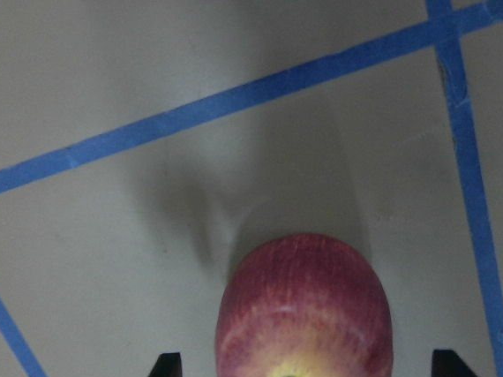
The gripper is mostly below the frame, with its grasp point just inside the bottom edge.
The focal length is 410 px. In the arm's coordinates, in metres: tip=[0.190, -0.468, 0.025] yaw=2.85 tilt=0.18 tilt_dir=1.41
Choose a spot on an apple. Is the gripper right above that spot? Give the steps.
Apple: pixel (304, 331)
Where the gripper would land: (304, 360)
Gap right in the picture ≈ -0.002 m
Gap up in the picture ≈ 0.024 m
Picture right, in the arm's axes = (cos(yaw), sin(yaw)) = (cos(2.85), sin(2.85)) = (-0.958, 0.287)
Picture up, in the arm's axes = (-sin(yaw), cos(yaw)) = (-0.287, -0.958)
Move = gap right × picture right + gap up × picture up = -0.002 × (-0.958, 0.287) + 0.024 × (-0.287, -0.958) = (-0.005, -0.024) m
New position = tip + move = (0.190, -0.468) + (-0.005, -0.024) = (0.185, -0.492) m
Distance to move = √((-0.005)² + (-0.024)²) = 0.025 m
Lined up (within 0.02 m)? 0.025 ≥ 0.02, so no
